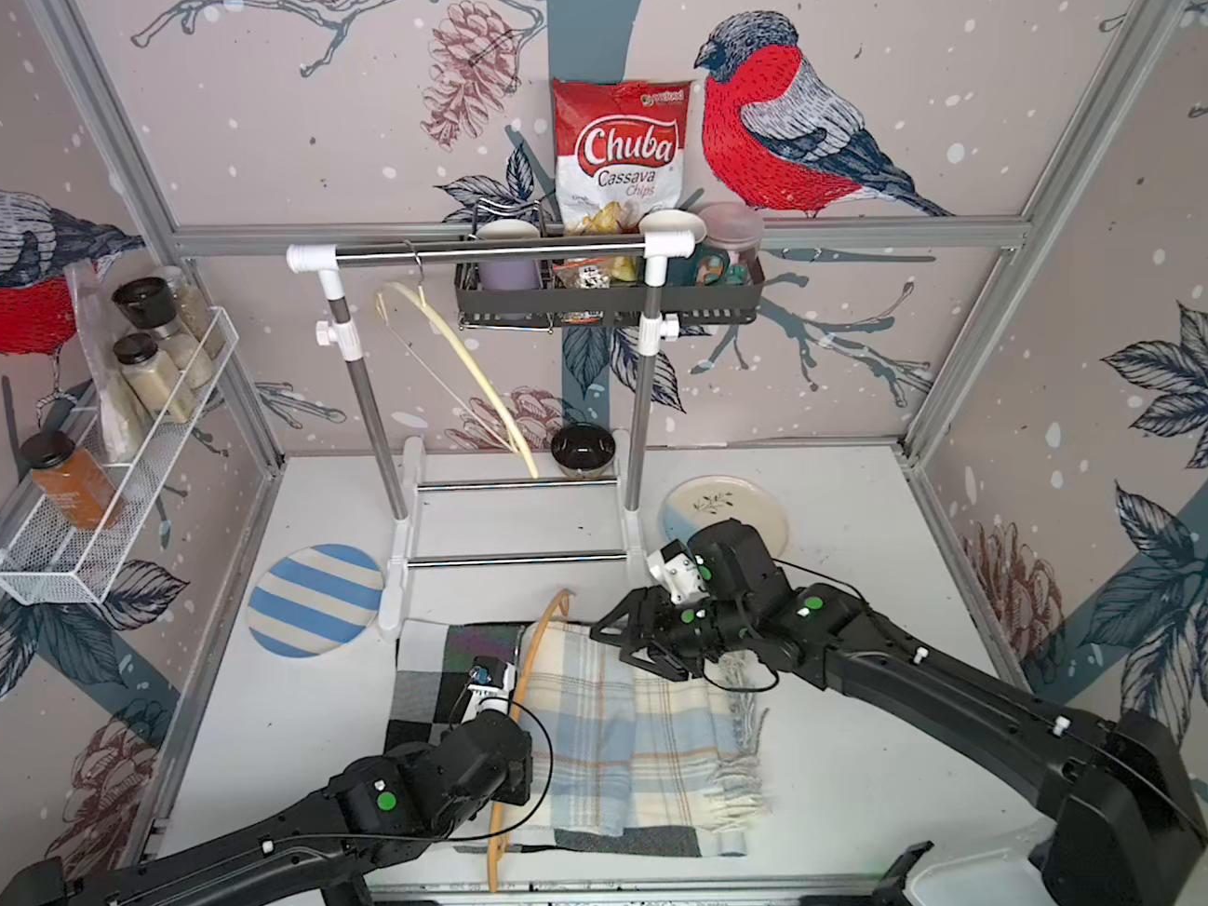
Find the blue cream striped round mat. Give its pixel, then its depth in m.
(310, 601), 1.036 m
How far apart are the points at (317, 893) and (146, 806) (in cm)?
40.6
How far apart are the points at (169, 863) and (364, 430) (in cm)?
57.2
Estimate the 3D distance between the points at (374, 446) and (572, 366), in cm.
39.6
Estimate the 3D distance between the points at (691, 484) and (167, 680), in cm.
85.6
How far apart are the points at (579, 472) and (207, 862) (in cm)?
78.4
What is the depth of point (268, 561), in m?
1.090
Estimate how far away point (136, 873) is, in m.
0.464
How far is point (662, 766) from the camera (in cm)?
84.0
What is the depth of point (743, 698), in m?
0.896
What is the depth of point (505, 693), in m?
0.720
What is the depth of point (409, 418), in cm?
123.0
